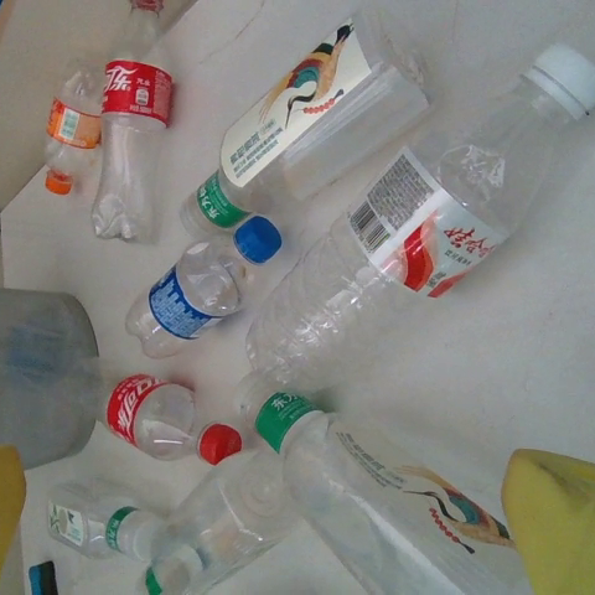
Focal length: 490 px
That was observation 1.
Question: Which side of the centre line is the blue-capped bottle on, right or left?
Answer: left

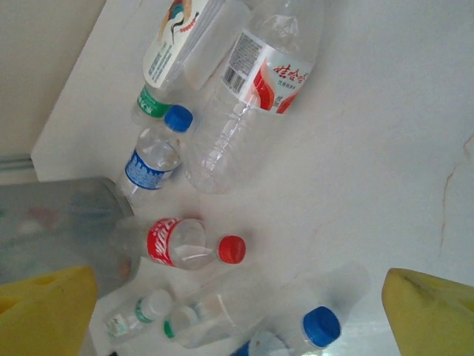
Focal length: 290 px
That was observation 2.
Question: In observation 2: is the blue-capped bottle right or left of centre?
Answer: left

